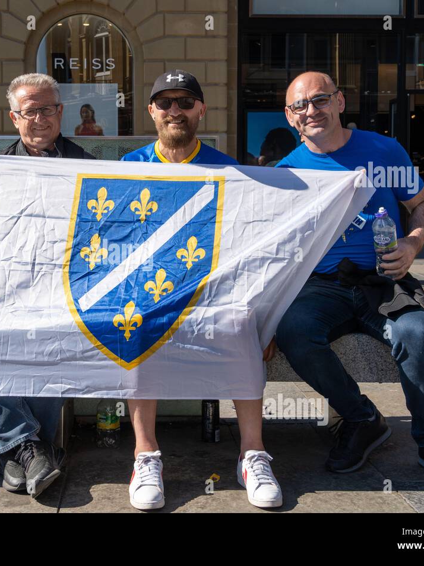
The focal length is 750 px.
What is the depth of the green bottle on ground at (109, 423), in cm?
383.4
